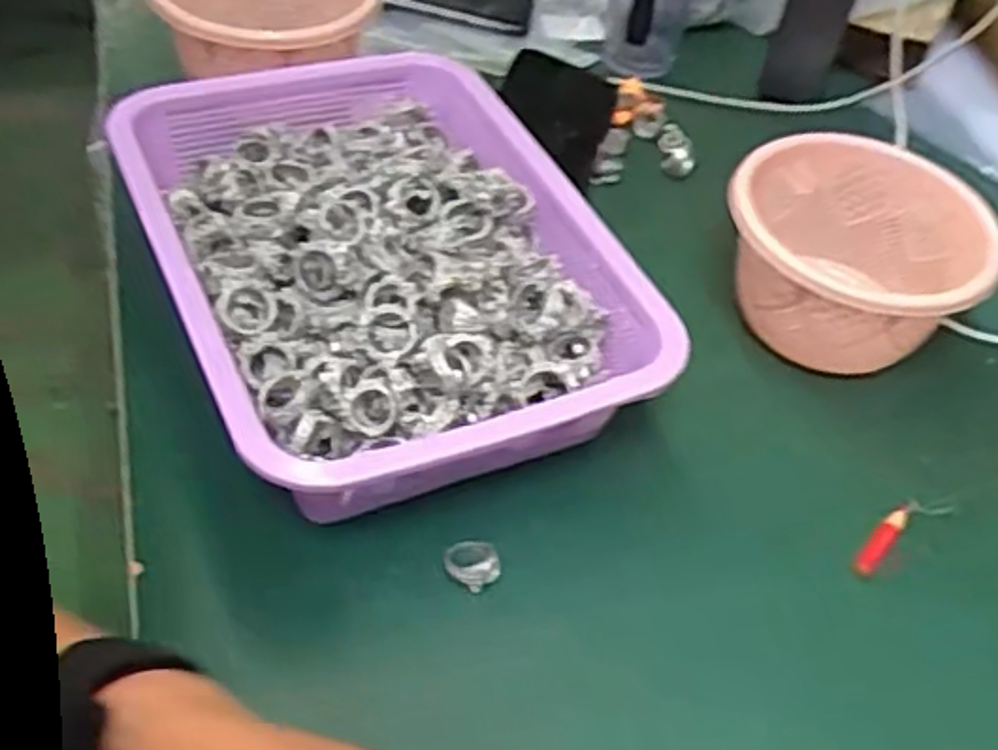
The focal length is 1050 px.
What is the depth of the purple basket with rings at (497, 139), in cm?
57.4
